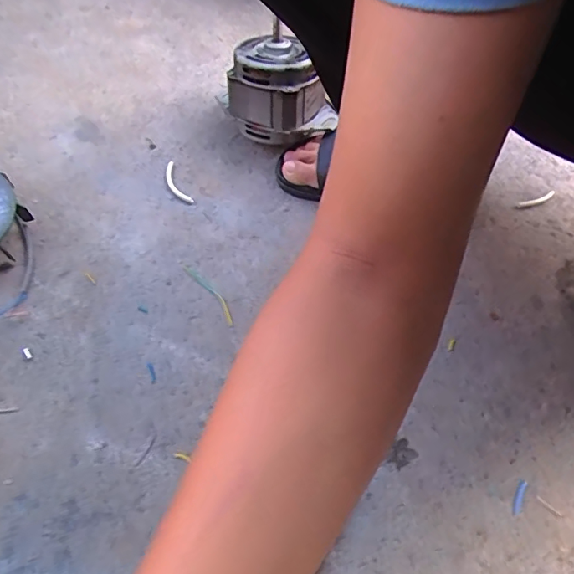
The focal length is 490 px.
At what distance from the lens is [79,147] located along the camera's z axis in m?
0.719

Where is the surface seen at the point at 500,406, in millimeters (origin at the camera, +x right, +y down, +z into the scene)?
(228, 127, 523)

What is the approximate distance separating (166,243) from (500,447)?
44.0 centimetres

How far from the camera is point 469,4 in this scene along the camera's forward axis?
17.8 centimetres

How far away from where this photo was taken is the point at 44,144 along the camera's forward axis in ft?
2.361

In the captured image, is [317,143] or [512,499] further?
[317,143]

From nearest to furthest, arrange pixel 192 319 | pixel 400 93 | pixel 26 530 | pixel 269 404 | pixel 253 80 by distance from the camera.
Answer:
pixel 400 93 < pixel 269 404 < pixel 26 530 < pixel 192 319 < pixel 253 80

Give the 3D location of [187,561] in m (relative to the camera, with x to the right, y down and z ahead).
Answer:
(-0.042, 0.116, 0.207)

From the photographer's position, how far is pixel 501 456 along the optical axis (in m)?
0.492

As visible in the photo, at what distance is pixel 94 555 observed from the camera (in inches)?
17.08

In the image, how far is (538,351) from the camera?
561mm

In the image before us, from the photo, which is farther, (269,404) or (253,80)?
(253,80)

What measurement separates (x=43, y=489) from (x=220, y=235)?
0.333 metres

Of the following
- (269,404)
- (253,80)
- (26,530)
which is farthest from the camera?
(253,80)

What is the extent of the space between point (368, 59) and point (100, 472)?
1.424 ft

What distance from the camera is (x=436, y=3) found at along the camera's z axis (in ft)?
0.593

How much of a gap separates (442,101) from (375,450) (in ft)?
0.536

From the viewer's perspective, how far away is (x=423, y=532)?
45.5 cm

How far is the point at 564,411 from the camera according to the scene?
1.707 feet

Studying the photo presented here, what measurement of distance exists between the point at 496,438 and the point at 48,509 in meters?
0.440

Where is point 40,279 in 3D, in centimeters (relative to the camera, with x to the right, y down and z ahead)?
(-29.2, -0.8, 58.2)

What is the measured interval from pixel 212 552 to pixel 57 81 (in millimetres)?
851

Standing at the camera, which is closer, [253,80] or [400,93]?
[400,93]
